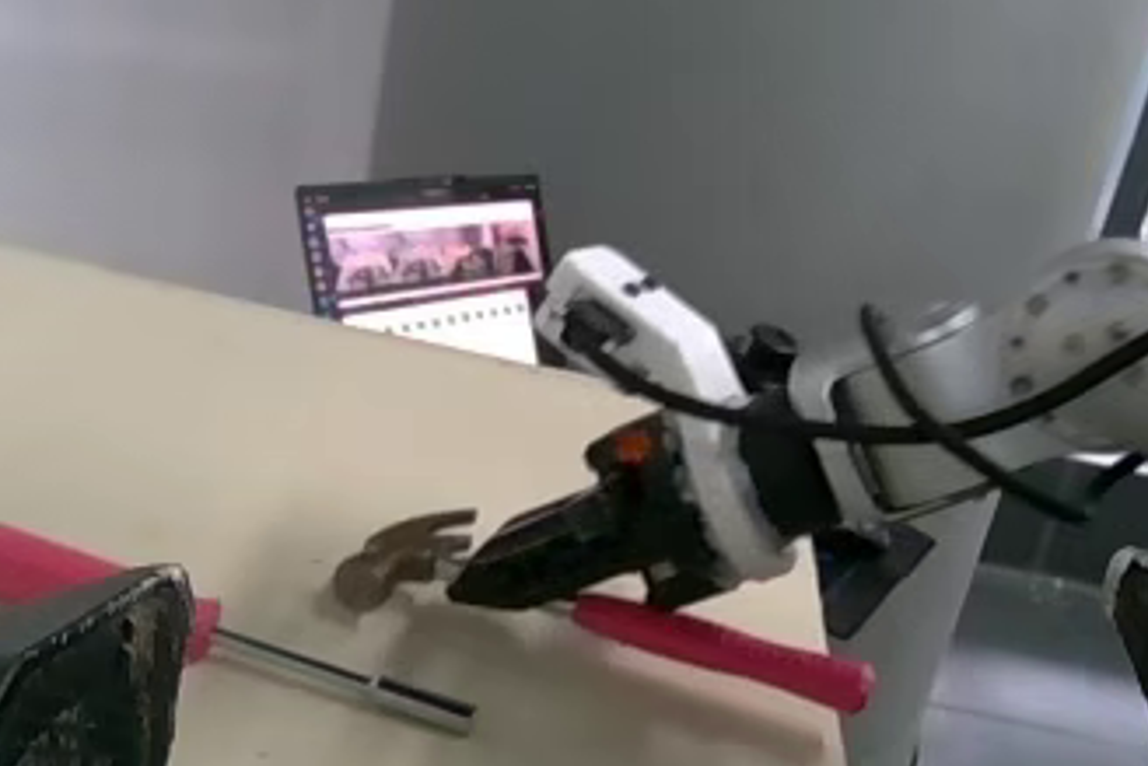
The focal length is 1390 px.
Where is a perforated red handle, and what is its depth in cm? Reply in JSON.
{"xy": [824, 676], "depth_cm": 45.3}
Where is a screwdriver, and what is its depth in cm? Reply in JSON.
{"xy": [8, 568], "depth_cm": 42.7}
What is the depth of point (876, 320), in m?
0.425
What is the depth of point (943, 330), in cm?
41.0
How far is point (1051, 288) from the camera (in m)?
0.397
